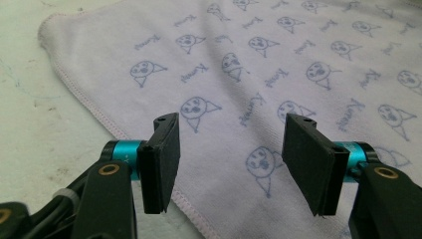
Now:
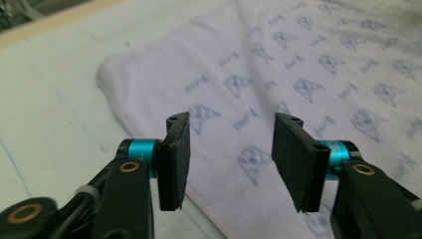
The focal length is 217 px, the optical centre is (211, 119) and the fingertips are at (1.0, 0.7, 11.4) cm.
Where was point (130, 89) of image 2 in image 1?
[75, 47]
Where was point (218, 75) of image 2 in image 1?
[171, 34]
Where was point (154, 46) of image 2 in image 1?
[107, 9]
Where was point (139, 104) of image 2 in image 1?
[83, 60]
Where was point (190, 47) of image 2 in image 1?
[145, 10]
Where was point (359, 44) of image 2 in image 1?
[321, 7]
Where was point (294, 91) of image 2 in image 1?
[248, 47]
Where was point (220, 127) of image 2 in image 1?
[165, 80]
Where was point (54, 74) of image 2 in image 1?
out of view
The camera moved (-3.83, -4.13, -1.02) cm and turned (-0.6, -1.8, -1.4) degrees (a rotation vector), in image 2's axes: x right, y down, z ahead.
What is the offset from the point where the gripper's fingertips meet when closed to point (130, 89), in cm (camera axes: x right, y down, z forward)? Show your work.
Same point in image 1: (75, 47)
Lens distortion: small
Without the rotation = (75, 47) rotated by (0.6, 1.8, 1.4) degrees = (86, 43)
Parallax in y = 43 − 89 = -46 px
Pixels from centre = 43 − 119 = -76 px
Depth = (focal length × move down − pixels from centre × move ahead) ÷ parallax = (217 × (-4.13) − (-76) × (-1.02)) ÷ (-46) = (-896.21 − 77.52) ÷ (-46) = -973.73 ÷ (-46) = 21.2 cm
Right of the camera = (x − centre x) × depth ÷ focal length = (130 − 211) × 21.2 ÷ 217 = -7.9 cm
Down from the camera = (y − centre y) × depth ÷ focal length = (89 − 119) × 21.2 ÷ 217 = -2.9 cm
Offset = (right, down, depth) − fingertips = (-7.9, -2.9, 21.2) − (1.0, 0.7, 11.4) = (-8.9, -3.6, 9.8) cm
Between the fingers? no
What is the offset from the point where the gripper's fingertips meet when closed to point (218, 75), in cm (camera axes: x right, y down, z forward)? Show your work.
Same point in image 1: (171, 34)
Lens distortion: small
Without the rotation = (171, 34) rotated by (0.6, 1.8, 1.4) degrees = (180, 31)
Parallax in y = 31 − 75 = -44 px
Pixels from centre = 31 − 119 = -88 px
Depth = (focal length × move down − pixels from centre × move ahead) ÷ parallax = (217 × (-4.13) − (-88) × (-1.02)) ÷ (-44) = (-896.21 − 89.76) ÷ (-44) = -985.97 ÷ (-44) = 22.4 cm
Right of the camera = (x − centre x) × depth ÷ focal length = (218 − 211) × 22.4 ÷ 217 = 0.7 cm
Down from the camera = (y − centre y) × depth ÷ focal length = (75 − 119) × 22.4 ÷ 217 = -4.5 cm
Offset = (right, down, depth) − fingertips = (0.7, -4.5, 22.4) − (1.0, 0.7, 11.4) = (-0.3, -5.2, 11.0) cm
Between the fingers? no
